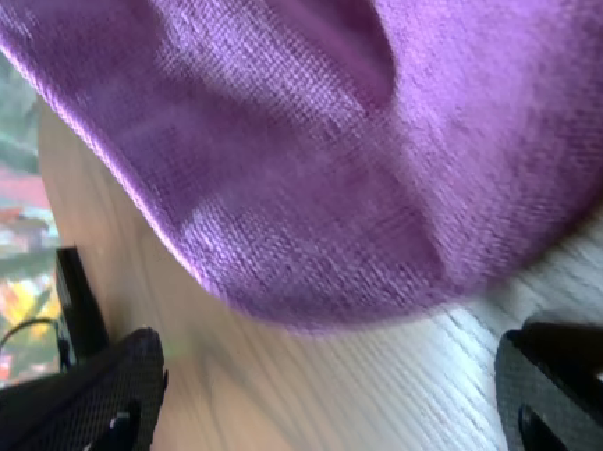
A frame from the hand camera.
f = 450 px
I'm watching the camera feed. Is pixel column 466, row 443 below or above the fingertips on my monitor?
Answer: below
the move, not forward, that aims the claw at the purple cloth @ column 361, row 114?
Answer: 0.8 centimeters right / 4.3 centimeters up
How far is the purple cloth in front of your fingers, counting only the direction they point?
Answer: about 3.9 centimeters
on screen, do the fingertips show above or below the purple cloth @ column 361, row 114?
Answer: below
